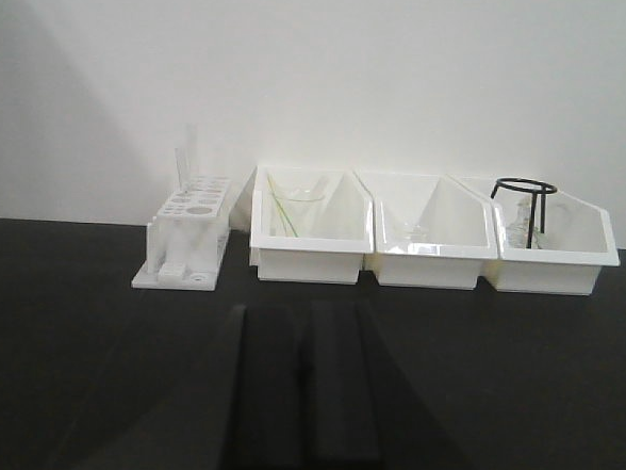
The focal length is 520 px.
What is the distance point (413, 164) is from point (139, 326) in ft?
1.675

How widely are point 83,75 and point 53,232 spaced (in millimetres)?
241

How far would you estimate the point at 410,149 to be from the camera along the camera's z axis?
849mm

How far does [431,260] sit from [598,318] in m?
0.206

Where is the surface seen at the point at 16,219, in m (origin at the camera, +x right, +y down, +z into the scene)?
(-0.474, -0.026, 0.831)

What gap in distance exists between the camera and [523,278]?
2.296 ft

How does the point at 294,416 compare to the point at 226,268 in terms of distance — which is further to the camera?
the point at 226,268

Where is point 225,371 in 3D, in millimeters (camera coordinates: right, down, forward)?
(-15, 23, 89)

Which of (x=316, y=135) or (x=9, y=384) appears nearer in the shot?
(x=9, y=384)

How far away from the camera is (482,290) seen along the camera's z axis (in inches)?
27.79

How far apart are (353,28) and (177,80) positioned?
0.278 metres

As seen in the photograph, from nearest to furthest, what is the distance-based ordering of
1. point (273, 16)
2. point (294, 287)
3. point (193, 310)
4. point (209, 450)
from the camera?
point (209, 450), point (193, 310), point (294, 287), point (273, 16)

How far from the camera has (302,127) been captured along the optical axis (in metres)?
0.823

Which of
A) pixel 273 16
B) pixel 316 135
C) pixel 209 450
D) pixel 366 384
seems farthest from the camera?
pixel 316 135

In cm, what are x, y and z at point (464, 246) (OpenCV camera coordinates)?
(19.1, 1.4, 66.9)

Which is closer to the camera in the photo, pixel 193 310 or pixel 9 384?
pixel 9 384

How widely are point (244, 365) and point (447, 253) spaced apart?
0.599m

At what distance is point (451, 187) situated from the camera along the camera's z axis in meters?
0.809

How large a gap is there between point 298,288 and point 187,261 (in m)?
0.143

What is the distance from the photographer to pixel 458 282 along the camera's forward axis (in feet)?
2.290

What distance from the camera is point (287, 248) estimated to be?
0.643 m

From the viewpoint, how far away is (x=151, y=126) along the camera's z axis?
80.5 cm

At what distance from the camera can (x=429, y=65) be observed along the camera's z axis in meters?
0.806
